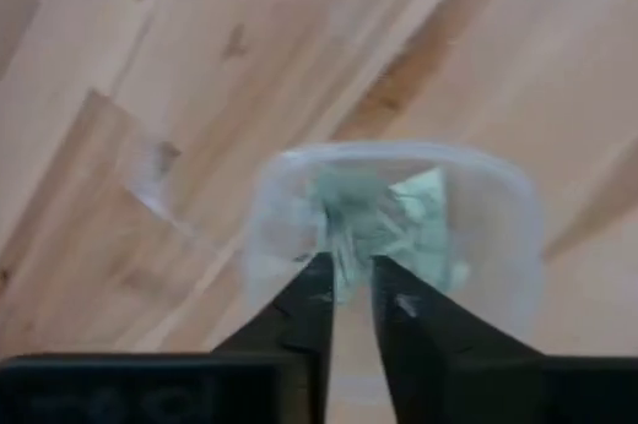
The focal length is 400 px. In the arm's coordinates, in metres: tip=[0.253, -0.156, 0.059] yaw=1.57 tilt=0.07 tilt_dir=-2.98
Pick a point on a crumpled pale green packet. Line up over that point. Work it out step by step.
Crumpled pale green packet: pixel (347, 222)
Spot straight below the gripper: (347, 215)
Error right in the image ~ 0.000 m
Error up in the image ~ -0.002 m
Image right, in the arm's axes = (cos(yaw), sin(yaw)) = (cos(1.57), sin(1.57)) = (0.001, 1.000)
Image up, in the arm's axes = (-sin(yaw), cos(yaw)) = (-1.000, 0.001)
Move = error right * image right + error up * image up = 0.000 * (0.001, 1.000) + (-0.002) * (-1.000, 0.001) = (0.002, 0.000) m
Goal = tip + move = (0.253, -0.156) + (0.002, 0.000) = (0.255, -0.156) m
Distance to move = sqrt(0.002**2 + 0.000**2) = 0.002 m
Lined up already (within 0.02 m)? 0.002 < 0.02, so yes
